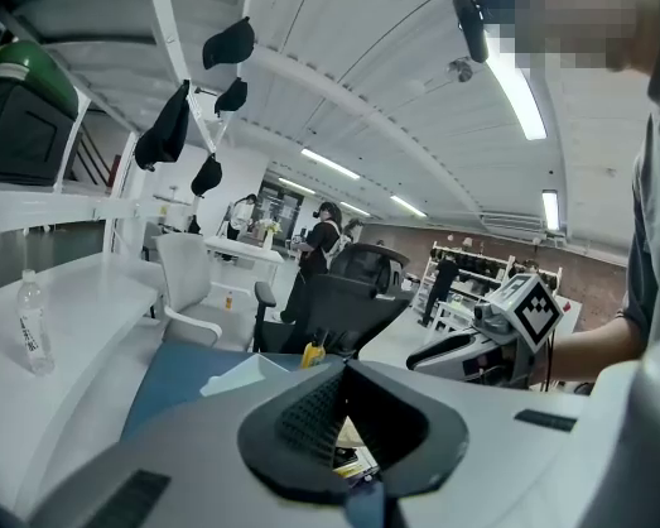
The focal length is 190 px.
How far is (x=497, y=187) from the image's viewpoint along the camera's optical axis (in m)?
2.42

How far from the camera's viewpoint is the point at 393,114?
2.01 m

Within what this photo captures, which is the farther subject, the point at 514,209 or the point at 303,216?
the point at 303,216

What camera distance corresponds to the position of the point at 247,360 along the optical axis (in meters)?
0.36

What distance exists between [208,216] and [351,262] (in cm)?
491.4

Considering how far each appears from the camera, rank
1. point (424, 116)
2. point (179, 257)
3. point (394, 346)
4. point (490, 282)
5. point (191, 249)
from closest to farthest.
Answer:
1. point (179, 257)
2. point (191, 249)
3. point (424, 116)
4. point (394, 346)
5. point (490, 282)

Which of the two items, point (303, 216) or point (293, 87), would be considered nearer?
point (293, 87)

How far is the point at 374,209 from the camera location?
466.1 centimetres

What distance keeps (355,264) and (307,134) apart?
3.58 metres

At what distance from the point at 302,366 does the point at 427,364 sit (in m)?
0.40

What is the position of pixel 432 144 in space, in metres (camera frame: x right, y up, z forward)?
(1.473, 1.747, 2.284)

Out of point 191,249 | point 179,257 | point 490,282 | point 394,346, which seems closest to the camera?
point 179,257

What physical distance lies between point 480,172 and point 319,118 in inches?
105.61

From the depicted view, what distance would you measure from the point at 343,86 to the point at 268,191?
308.1 centimetres

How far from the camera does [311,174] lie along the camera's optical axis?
4302 millimetres

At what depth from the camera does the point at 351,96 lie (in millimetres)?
1855

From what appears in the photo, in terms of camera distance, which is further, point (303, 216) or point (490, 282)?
point (303, 216)

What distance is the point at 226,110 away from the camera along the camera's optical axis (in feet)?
2.72

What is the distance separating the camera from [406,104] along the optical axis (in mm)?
1740

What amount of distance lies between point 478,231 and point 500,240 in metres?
0.54

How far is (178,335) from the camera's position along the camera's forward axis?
78.7cm

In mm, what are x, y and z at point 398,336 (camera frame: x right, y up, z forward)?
(1073, -1162, 2816)

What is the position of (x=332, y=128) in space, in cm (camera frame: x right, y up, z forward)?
(2.0, 224.7, 275.5)
